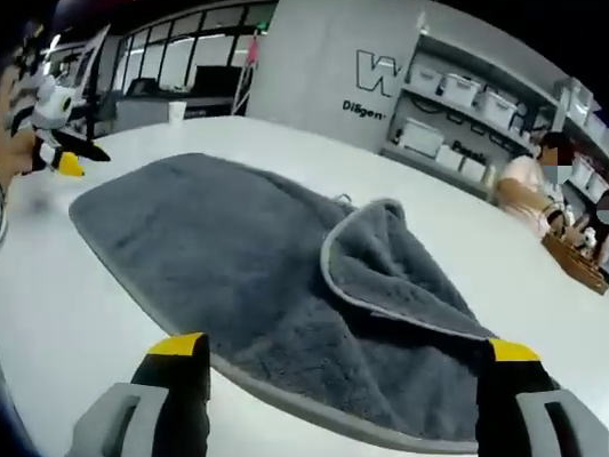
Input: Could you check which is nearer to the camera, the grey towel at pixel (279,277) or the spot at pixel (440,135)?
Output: The grey towel at pixel (279,277).
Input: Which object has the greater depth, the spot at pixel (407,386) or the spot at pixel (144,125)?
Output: The spot at pixel (144,125).
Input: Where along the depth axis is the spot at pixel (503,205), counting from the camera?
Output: Around 0.9 metres.
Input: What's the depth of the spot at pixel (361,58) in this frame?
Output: Around 2.1 metres.
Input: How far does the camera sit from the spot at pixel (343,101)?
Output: Around 2.4 metres.
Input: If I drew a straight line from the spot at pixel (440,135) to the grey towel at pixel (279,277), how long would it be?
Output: Around 2.3 metres.
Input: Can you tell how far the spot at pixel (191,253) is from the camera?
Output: Around 0.2 metres.
